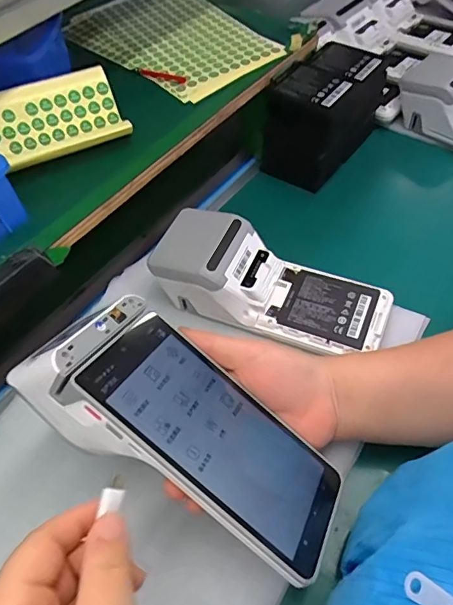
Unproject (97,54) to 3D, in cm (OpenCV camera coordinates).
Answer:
(-13.6, -26.1, 50.9)

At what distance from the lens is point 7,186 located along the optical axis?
1.115 feet

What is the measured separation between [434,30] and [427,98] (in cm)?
23.8

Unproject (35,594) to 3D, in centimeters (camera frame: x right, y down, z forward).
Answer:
(-7.4, 11.4, 18.2)

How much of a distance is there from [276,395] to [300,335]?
0.314ft

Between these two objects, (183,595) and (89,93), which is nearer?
(183,595)

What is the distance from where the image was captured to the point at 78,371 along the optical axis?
24.8 cm

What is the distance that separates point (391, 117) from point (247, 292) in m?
0.326

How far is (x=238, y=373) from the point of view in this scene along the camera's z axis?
304 millimetres

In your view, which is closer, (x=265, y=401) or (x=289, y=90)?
(x=265, y=401)

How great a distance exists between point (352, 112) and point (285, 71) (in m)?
0.082

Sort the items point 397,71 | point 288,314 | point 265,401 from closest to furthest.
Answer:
point 265,401
point 288,314
point 397,71

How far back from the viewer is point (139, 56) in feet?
1.632

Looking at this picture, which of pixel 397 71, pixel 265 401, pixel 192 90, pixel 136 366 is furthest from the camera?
pixel 397 71

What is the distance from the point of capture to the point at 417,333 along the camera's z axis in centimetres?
40.7

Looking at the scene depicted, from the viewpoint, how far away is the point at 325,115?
448 millimetres

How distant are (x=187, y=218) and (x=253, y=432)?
0.690 ft

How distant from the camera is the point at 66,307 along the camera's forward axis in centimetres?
47.2

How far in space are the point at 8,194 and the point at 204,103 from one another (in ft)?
0.682

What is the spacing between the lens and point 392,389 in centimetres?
30.9

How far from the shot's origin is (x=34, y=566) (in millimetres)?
191

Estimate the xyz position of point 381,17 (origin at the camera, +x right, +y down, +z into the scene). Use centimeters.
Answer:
(21.5, -39.1, 65.2)

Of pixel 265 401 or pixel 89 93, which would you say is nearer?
pixel 265 401
